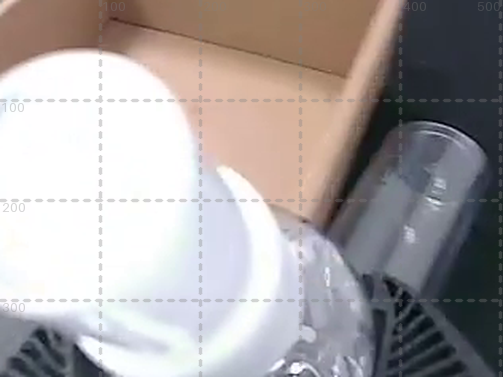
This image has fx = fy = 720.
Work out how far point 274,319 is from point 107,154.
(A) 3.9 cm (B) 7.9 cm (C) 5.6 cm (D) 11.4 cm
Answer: A
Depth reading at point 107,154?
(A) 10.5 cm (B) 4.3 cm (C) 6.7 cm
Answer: C
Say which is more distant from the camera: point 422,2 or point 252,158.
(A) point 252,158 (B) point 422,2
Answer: B
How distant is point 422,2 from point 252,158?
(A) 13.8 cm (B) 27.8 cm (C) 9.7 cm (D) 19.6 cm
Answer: A
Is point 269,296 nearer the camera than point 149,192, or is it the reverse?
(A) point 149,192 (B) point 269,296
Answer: A
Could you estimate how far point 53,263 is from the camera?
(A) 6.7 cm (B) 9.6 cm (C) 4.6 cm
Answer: A
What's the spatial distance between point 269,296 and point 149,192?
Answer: 3.2 cm
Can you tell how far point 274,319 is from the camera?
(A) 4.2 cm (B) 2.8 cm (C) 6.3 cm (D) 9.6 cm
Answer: D
